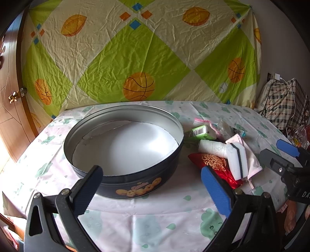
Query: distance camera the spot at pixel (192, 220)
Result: 5.6 inches.
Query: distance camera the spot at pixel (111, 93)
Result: 20.2 inches.
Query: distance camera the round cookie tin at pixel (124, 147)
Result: 11.3 inches.
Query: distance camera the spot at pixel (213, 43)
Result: 15.4 inches.
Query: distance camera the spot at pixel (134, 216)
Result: 6.0 inches.
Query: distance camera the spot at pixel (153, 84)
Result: 20.2 inches.
